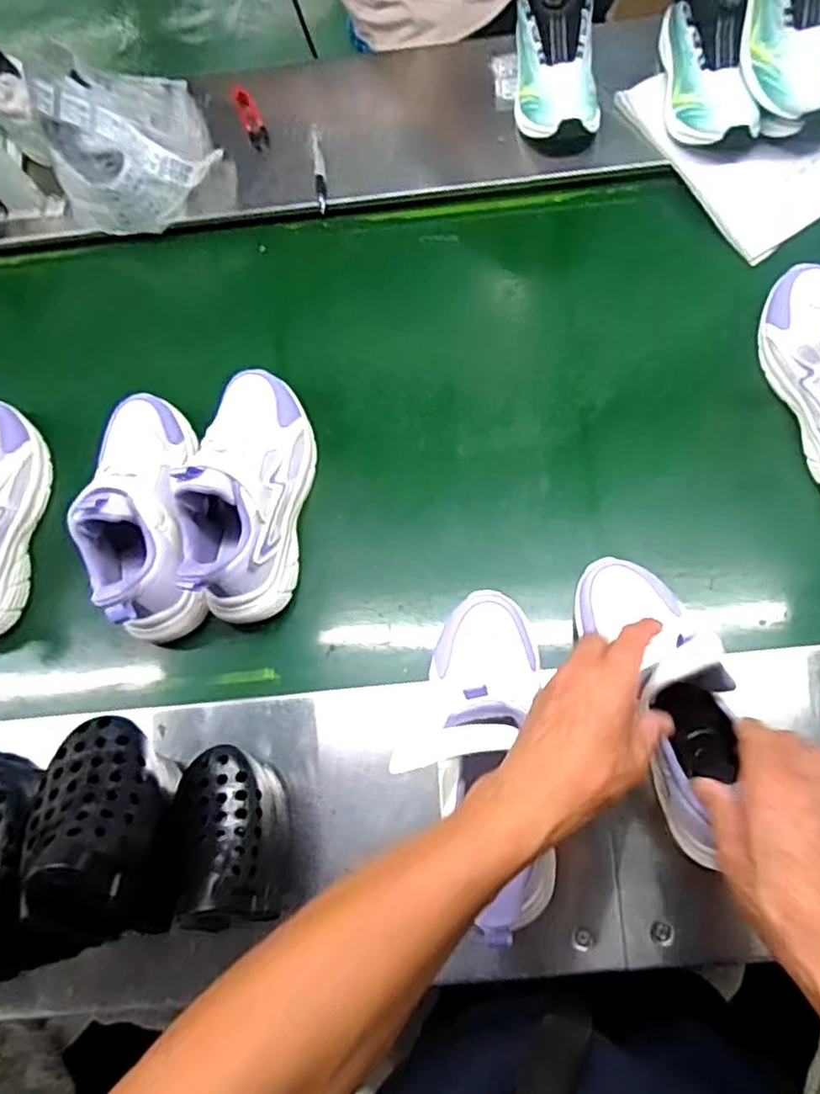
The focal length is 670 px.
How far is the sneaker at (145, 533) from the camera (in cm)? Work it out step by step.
Opposite edges: (137, 393), (153, 644)
Real size parallel to the image plane ~ 23.8 cm
Apparent size = sqrt((153 - 137)**2 + (644 - 393)**2) = 252 px
Depth = focal length * real size / apparent size = 670 * 23.8 / 252 = 63.3 cm
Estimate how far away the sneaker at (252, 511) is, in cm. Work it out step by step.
Opposite edges: (259, 368), (219, 618)
Real size parallel to the image plane ~ 24.2 cm
Apparent size = sqrt((259 - 219)**2 + (618 - 368)**2) = 253 px
Depth = focal length * real size / apparent size = 670 * 24.2 / 253 = 64.1 cm
